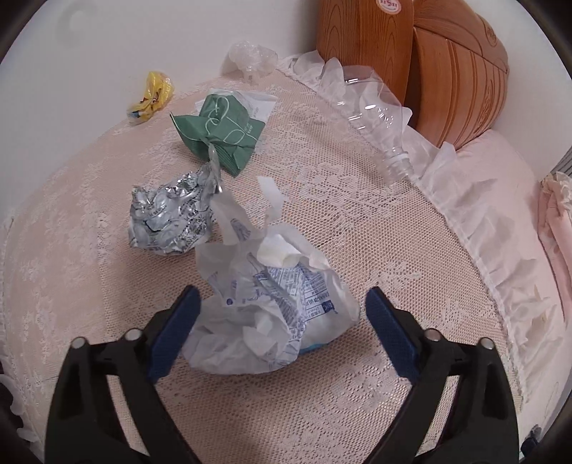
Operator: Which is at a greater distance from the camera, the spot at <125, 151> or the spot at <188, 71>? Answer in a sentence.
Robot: Ranking the spot at <125, 151> and the spot at <188, 71> by depth, the farther comes out as the spot at <188, 71>.
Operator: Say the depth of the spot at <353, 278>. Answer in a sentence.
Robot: The spot at <353, 278> has a depth from the camera of 134 millimeters.
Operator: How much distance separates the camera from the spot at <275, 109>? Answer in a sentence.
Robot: As far as I can tell, the spot at <275, 109> is 213 millimeters from the camera.
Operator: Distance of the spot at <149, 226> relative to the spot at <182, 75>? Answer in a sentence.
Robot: distance from the spot at <182, 75> to the spot at <149, 226> is roughly 239 millimeters
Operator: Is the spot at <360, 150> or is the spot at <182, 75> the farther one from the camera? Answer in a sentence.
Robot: Seen from the camera, of the spot at <360, 150> and the spot at <182, 75> the further one is the spot at <182, 75>.
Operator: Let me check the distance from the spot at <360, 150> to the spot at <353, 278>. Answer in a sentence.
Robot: In the real scene, the spot at <360, 150> and the spot at <353, 278> are separated by 120 millimeters, point to point.
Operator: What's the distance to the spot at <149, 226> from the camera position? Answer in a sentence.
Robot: Along the camera's viewing axis, the spot at <149, 226> is 136 millimeters out.
